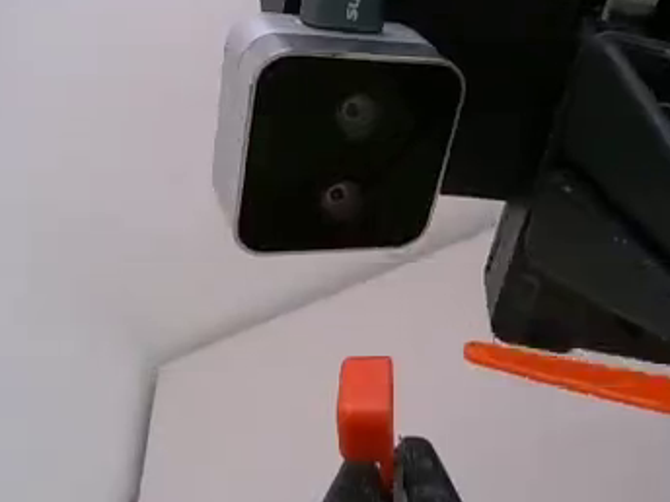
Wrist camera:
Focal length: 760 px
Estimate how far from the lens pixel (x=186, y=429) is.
871 millimetres
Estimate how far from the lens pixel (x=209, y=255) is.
949 millimetres
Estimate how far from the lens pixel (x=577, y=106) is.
132 millimetres
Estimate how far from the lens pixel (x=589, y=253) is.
129 millimetres
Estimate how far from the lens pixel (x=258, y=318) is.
1000 millimetres
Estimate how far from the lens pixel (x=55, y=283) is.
861 millimetres
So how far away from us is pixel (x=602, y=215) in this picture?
126 millimetres
